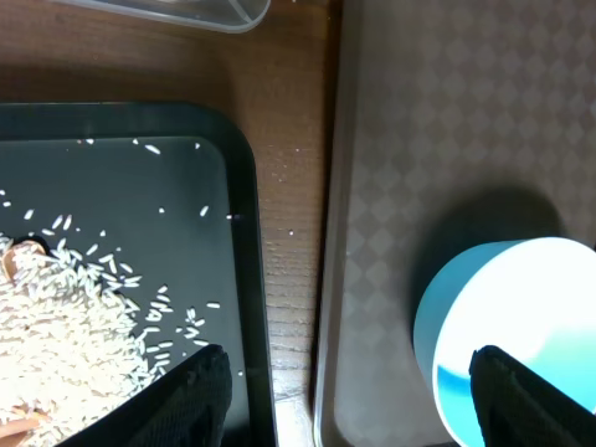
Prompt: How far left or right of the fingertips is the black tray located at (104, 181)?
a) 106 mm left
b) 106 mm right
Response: a) 106 mm left

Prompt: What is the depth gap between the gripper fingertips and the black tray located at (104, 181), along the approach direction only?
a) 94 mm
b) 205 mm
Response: a) 94 mm

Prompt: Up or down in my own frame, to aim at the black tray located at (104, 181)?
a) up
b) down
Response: a) up

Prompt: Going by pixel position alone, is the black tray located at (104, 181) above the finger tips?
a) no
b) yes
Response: b) yes

